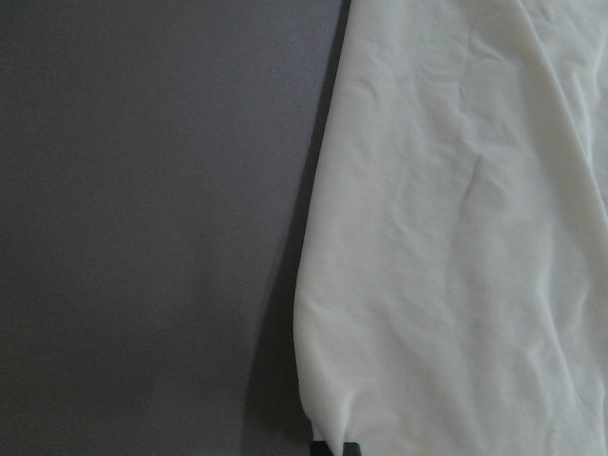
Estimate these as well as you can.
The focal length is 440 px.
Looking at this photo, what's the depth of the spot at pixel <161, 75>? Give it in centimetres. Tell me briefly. From where the picture was taken, the spot at pixel <161, 75> is about 16.7 centimetres away.
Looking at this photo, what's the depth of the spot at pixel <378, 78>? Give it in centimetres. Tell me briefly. From where the picture was taken, the spot at pixel <378, 78> is about 20.6 centimetres away.
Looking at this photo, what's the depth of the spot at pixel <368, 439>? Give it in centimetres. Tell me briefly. From where the picture was taken, the spot at pixel <368, 439> is about 17.3 centimetres away.
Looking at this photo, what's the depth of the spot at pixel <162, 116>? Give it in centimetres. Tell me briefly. From where the picture was taken, the spot at pixel <162, 116> is about 16.5 centimetres away.
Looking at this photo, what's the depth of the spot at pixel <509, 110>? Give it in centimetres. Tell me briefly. From where the picture was taken, the spot at pixel <509, 110> is about 23.8 centimetres away.
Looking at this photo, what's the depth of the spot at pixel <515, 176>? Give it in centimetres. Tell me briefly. From where the picture was taken, the spot at pixel <515, 176> is about 23.3 centimetres away.
